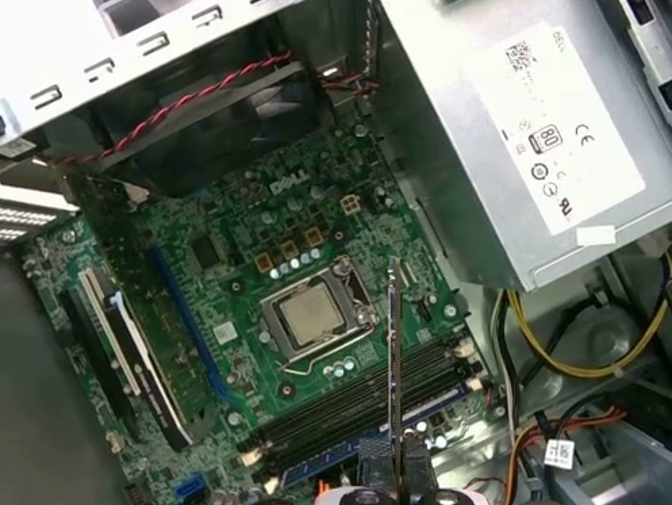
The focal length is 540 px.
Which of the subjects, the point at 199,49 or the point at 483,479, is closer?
the point at 199,49

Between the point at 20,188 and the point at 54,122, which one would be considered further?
the point at 20,188

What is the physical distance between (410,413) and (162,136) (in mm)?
217

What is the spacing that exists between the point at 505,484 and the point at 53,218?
329 mm

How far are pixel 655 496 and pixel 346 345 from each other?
7.75 inches

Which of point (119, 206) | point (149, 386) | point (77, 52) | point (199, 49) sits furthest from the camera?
point (77, 52)

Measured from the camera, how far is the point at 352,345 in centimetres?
34.9

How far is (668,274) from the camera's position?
0.28 m

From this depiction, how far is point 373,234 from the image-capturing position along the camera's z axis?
35.1 cm

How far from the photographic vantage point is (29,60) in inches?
14.82

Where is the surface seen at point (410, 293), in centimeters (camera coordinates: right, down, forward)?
(4.9, 2.6, 34.9)

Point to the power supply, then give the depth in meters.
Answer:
(548, 123), 0.208 meters

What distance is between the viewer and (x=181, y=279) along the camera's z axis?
356 mm

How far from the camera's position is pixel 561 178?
8.15 inches

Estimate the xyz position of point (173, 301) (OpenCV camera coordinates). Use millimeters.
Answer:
(-100, 30, 339)

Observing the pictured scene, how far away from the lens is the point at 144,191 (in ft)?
1.08

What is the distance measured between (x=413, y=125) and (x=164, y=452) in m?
0.26

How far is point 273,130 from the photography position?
10.69 inches
